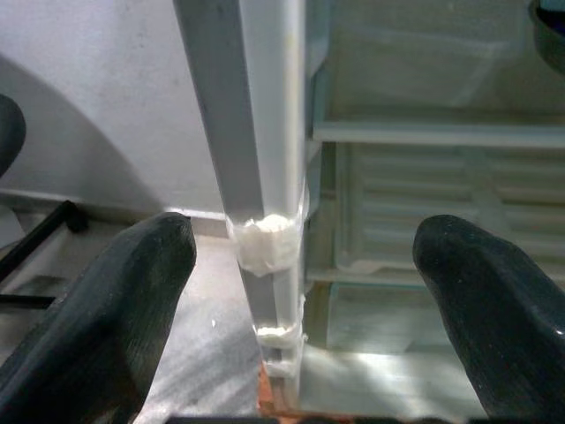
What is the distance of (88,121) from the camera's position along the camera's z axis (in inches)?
28.86

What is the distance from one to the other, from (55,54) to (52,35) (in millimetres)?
35

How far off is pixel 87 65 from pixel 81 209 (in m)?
0.445

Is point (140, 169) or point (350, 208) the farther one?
point (140, 169)

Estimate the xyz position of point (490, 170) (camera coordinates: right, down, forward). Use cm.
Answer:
(23.7, -4.8, 40.7)

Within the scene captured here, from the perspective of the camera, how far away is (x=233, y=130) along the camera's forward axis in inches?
5.10

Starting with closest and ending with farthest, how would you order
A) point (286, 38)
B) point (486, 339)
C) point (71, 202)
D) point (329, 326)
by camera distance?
point (486, 339) < point (286, 38) < point (329, 326) < point (71, 202)

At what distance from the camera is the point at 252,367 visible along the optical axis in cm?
74.2

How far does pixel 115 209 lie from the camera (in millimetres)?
925

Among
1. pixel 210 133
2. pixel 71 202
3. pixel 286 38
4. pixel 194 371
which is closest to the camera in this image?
pixel 286 38

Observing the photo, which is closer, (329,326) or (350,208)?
(350,208)

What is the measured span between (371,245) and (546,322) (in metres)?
0.306

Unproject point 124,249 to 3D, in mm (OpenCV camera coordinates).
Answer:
(-32, 7, 72)

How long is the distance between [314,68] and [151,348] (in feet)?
0.600

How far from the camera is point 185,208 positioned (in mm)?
882

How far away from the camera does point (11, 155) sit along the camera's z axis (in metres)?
0.570

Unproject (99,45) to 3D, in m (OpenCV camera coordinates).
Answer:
(-0.316, -0.287, 0.605)

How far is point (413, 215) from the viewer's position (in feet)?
1.231

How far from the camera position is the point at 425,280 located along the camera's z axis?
98 millimetres

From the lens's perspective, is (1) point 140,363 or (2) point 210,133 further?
(2) point 210,133

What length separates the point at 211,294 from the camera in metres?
0.845

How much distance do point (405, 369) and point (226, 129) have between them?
0.509m

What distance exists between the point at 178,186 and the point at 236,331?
354 millimetres
